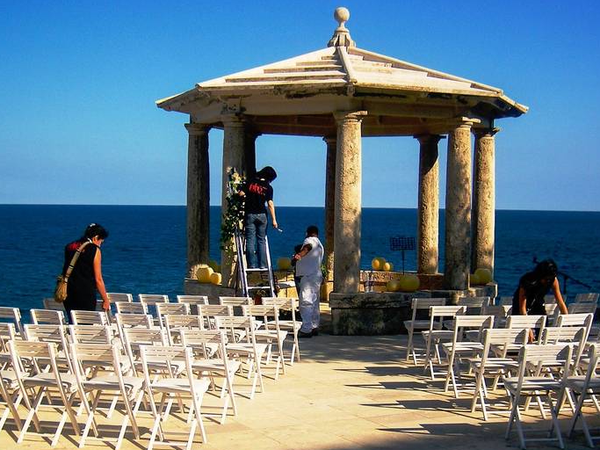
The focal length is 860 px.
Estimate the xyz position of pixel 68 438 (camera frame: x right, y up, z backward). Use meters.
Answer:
(-1.94, -1.78, -7.22)

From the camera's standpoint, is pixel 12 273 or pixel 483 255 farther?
pixel 12 273

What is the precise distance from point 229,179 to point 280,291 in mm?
2530

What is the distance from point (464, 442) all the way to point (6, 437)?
383 centimetres

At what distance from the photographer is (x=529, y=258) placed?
7335 centimetres

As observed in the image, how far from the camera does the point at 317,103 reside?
46.3 ft

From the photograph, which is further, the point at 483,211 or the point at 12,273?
the point at 12,273

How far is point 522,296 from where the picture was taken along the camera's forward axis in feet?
33.8

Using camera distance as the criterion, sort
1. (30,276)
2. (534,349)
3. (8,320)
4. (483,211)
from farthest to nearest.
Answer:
(30,276), (8,320), (483,211), (534,349)

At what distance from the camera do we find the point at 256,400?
29.0 ft

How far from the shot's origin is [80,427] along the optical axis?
299 inches

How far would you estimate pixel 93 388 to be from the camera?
23.6 ft

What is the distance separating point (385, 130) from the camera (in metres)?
19.1

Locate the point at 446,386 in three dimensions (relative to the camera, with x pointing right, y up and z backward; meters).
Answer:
(1.58, -1.74, -9.23)

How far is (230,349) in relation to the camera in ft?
30.1

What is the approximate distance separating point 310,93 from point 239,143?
1.72m

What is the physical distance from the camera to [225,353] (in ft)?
25.6

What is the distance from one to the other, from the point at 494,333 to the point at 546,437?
48.9 inches

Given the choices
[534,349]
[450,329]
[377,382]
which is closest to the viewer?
[534,349]

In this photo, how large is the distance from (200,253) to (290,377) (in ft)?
23.3

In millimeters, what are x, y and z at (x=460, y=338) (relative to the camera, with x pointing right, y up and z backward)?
(1879, -1329, -10002)

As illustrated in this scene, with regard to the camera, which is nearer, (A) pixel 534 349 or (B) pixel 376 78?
(A) pixel 534 349

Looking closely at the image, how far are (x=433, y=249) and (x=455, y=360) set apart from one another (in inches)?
312
